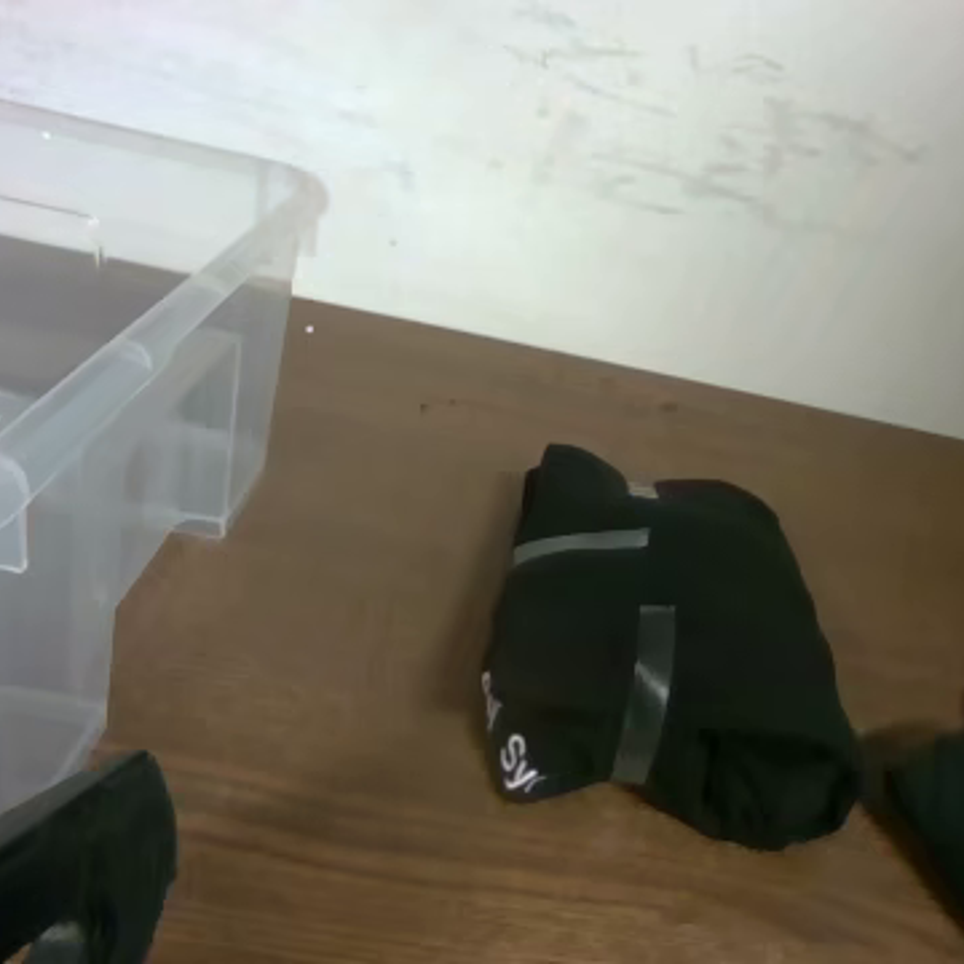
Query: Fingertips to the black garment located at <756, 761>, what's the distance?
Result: 0.208 m
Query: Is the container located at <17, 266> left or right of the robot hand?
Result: left
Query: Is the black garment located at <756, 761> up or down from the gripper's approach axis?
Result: down
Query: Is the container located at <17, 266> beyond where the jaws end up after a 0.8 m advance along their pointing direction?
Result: no
